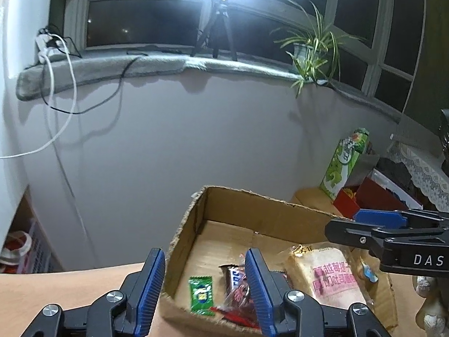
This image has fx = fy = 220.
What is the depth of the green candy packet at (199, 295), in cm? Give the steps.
Physical size ≈ 2.5 cm
Edge pixels: (190, 296), (213, 295)
Size in pixels = sqrt((213 - 190)^2 + (296 - 295)^2) = 23 px
Depth = focal length * physical size / size in pixels = 220 * 2.5 / 23 = 23.9 cm
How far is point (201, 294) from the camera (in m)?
0.23
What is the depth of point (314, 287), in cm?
21.0
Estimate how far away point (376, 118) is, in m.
0.75
